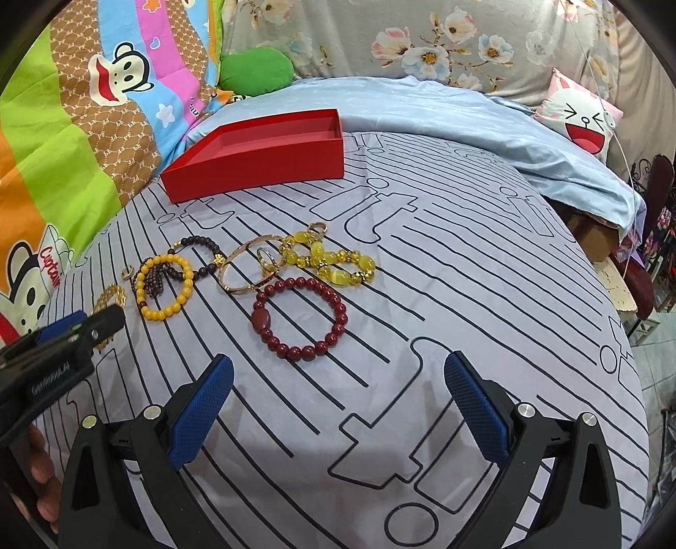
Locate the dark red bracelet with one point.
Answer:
(300, 317)

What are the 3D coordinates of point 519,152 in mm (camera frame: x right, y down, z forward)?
(372, -271, 393)

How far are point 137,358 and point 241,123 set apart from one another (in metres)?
0.463

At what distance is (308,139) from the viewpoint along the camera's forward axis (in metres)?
0.418

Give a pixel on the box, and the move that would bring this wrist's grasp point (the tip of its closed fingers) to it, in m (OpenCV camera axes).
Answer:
(258, 162), offset (-0.093, -0.176, 0.139)

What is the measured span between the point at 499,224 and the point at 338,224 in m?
0.161

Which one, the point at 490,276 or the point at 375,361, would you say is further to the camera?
the point at 490,276

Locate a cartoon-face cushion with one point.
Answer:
(578, 117)

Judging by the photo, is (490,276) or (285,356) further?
(490,276)

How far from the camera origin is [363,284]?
0.599 ft

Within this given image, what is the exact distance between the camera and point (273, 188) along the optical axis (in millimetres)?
287

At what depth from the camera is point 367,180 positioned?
286 mm

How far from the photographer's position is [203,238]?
0.223m

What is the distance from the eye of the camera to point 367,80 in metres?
0.854

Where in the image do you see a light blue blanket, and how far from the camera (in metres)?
[464, 122], 0.437 metres

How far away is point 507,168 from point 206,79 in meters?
0.845

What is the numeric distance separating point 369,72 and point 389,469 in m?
1.333

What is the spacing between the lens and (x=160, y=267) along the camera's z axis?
0.652ft

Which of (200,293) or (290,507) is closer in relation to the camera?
(290,507)

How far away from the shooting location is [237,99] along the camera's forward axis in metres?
0.771

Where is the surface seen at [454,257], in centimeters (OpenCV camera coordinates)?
(9.2, -2.1, 19.4)
